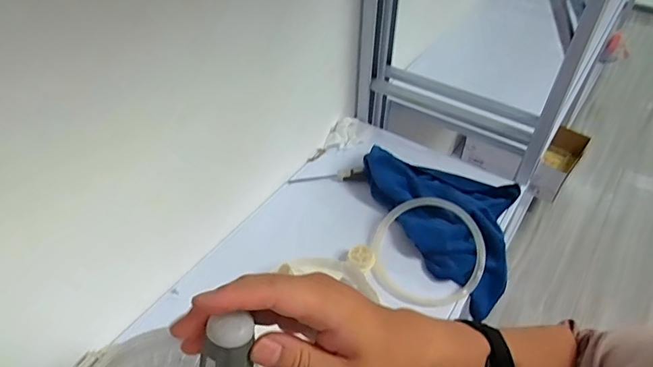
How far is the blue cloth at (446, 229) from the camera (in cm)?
84.7
